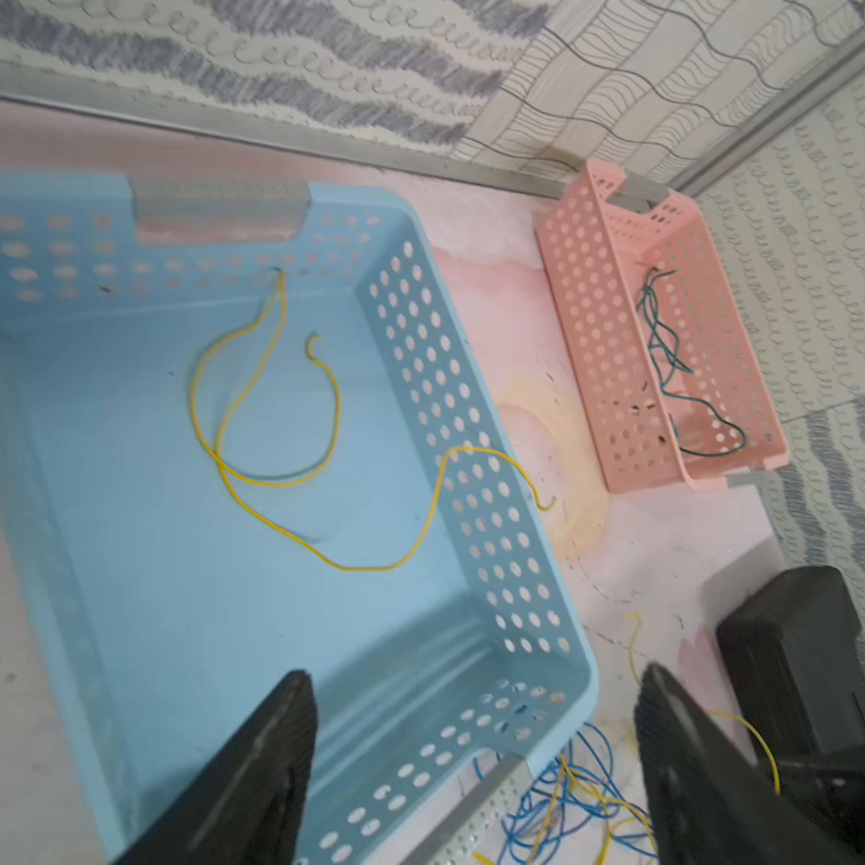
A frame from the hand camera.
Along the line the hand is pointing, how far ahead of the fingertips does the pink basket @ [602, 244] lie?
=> 38.6cm
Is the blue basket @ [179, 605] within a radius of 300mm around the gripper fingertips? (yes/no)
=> Yes
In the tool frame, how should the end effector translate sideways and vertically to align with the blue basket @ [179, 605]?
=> 14.2cm to the left, 9.2cm down
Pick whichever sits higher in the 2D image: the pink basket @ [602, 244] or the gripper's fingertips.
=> The pink basket @ [602, 244]
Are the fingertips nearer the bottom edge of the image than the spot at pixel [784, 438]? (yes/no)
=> Yes
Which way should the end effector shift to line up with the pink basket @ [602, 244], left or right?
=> Right
